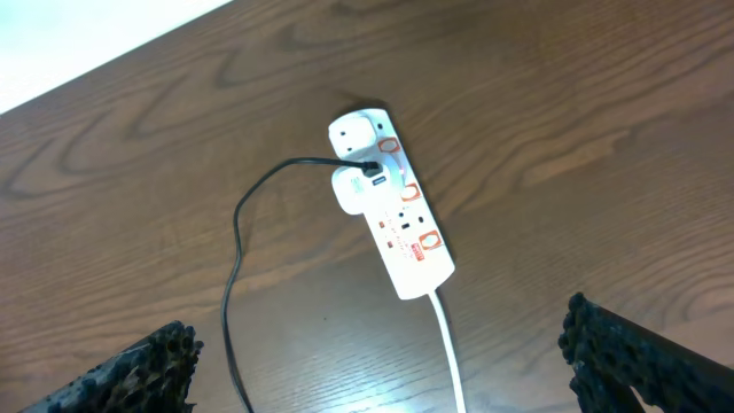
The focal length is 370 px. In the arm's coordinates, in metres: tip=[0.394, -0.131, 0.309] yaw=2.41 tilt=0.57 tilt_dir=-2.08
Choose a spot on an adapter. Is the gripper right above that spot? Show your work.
Adapter: pixel (358, 191)
Where the gripper would land: (404, 273)
Gap right in the image ≈ -0.042 m
Gap up in the image ≈ 0.082 m
Image right, in the arm's axes = (cos(yaw), sin(yaw)) = (cos(2.41), sin(2.41)) = (-0.744, 0.668)
Image up, in the arm's axes = (-sin(yaw), cos(yaw)) = (-0.668, -0.744)
Move = gap right × image right + gap up × image up = -0.042 × (-0.744, 0.668) + 0.082 × (-0.668, -0.744) = (-0.024, -0.089) m
Target = tip + move = (0.394, -0.131) + (-0.024, -0.089) = (0.370, -0.220) m
Length of the move = √((-0.024)² + (-0.089)²) = 0.092 m
Lined up (within 0.02 m)? 0.092 ≥ 0.02, so no
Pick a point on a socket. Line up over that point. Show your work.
Socket: pixel (395, 227)
Where the gripper would land: (404, 273)
Gap right in the image ≈ -0.009 m
Gap up in the image ≈ 0.048 m
Image right, in the arm's axes = (cos(yaw), sin(yaw)) = (cos(2.41), sin(2.41)) = (-0.744, 0.668)
Image up, in the arm's axes = (-sin(yaw), cos(yaw)) = (-0.668, -0.744)
Move = gap right × image right + gap up × image up = -0.009 × (-0.744, 0.668) + 0.048 × (-0.668, -0.744) = (-0.025, -0.042) m
Target = tip + move = (0.394, -0.131) + (-0.025, -0.042) = (0.369, -0.173) m
Length of the move = √((-0.025)² + (-0.042)²) = 0.049 m
Lined up before moving (within 0.02 m)? 0.049 ≥ 0.02, so no
